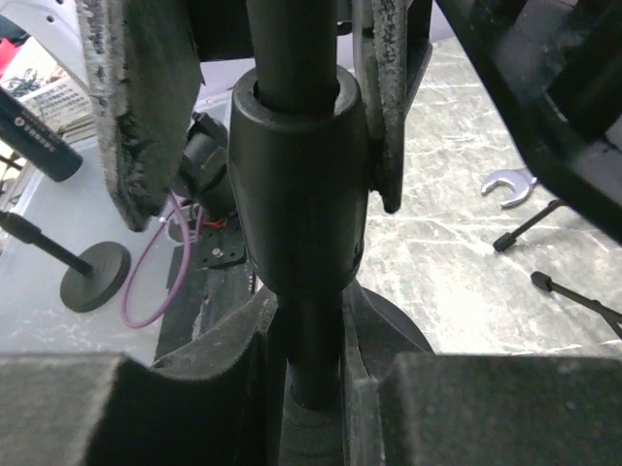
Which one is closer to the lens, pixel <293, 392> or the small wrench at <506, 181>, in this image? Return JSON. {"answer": "pixel <293, 392>"}
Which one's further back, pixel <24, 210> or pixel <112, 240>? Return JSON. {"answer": "pixel <24, 210>"}
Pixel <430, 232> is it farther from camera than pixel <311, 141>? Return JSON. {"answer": true}
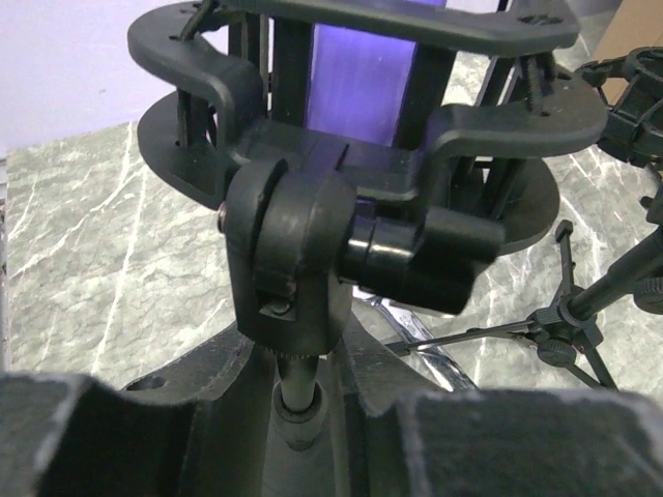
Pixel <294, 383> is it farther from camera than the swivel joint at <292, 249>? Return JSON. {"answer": true}
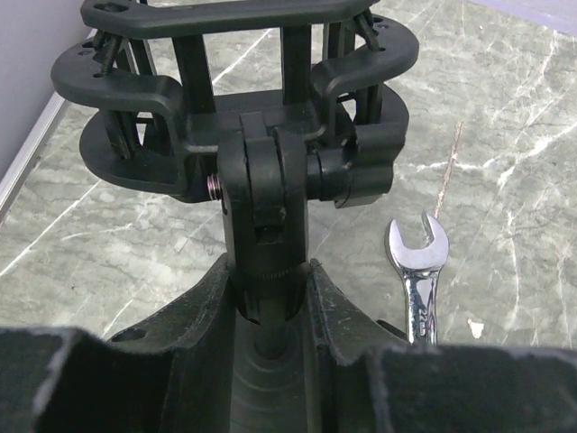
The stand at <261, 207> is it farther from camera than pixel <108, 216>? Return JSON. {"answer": false}
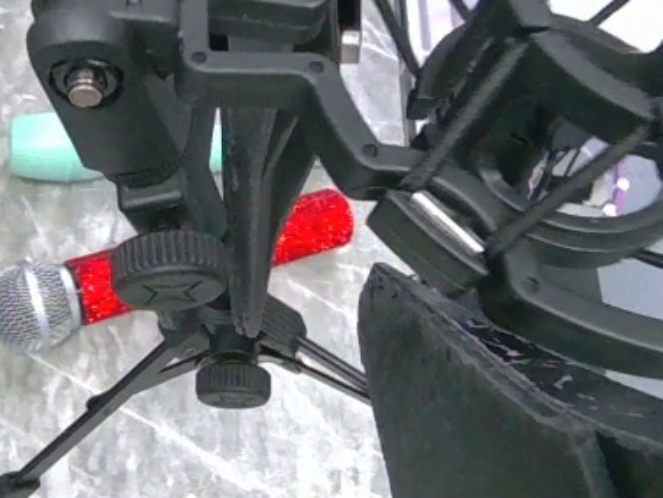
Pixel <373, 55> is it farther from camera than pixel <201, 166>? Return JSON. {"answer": true}
